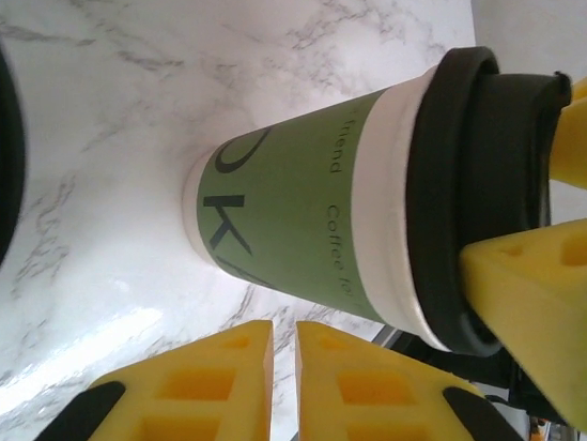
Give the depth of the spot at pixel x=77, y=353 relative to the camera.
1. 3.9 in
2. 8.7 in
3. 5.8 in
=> 3
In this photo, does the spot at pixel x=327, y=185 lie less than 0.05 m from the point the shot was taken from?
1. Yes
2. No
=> 2
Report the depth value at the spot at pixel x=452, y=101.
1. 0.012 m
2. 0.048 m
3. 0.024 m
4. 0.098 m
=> 4
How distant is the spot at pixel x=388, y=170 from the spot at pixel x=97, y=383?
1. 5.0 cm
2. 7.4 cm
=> 2
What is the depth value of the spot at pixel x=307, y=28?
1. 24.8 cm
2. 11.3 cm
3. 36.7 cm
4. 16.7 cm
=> 1
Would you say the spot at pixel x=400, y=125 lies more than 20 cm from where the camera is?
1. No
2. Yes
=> 1
